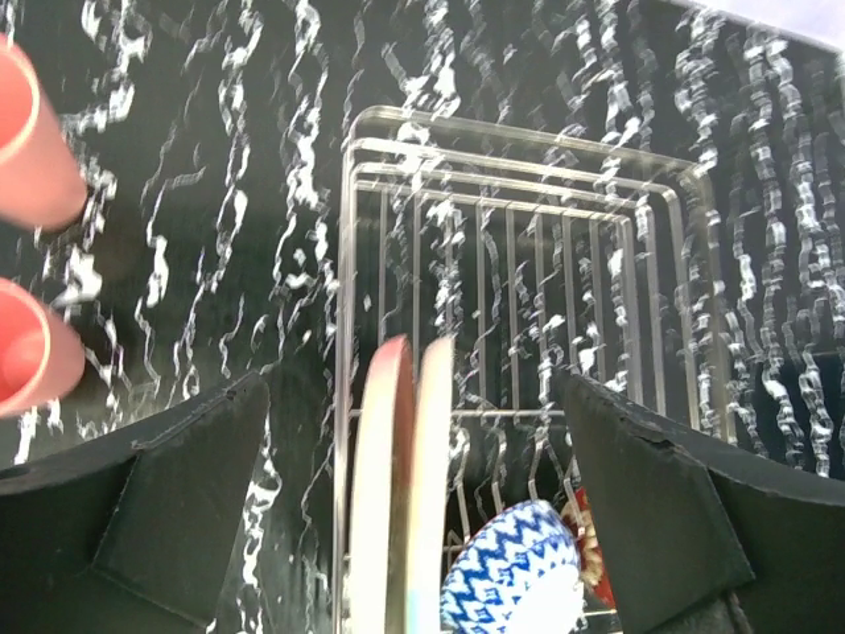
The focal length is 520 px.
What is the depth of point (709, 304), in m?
0.56
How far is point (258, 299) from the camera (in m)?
0.42
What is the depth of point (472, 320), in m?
0.47
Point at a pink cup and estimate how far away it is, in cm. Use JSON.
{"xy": [42, 185], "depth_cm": 32.5}
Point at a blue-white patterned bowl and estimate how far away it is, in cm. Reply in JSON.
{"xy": [511, 581], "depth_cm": 32.9}
